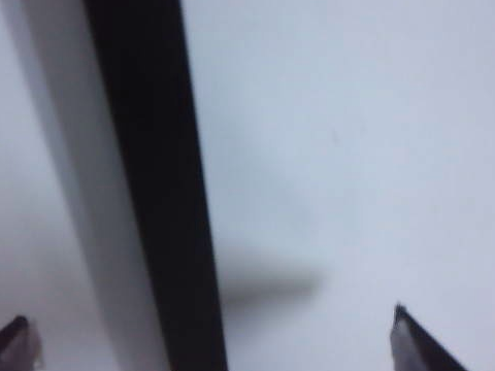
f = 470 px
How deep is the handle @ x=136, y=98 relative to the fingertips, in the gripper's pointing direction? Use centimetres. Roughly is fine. 2
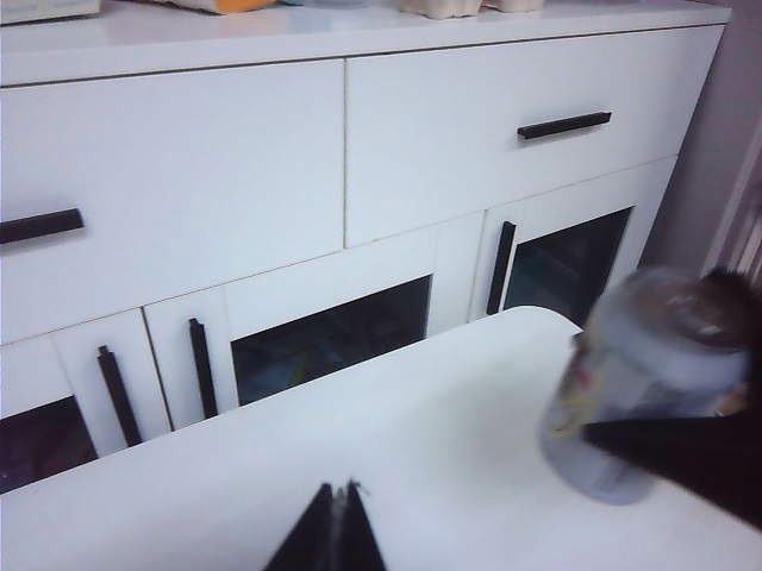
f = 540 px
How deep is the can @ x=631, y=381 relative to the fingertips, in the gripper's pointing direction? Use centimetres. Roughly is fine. 12
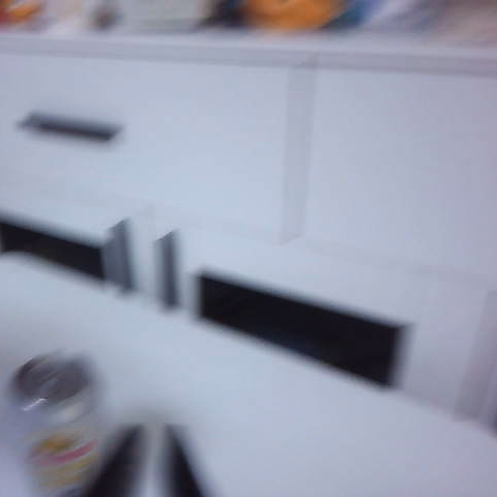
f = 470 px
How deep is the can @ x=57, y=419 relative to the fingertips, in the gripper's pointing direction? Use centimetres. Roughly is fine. 14
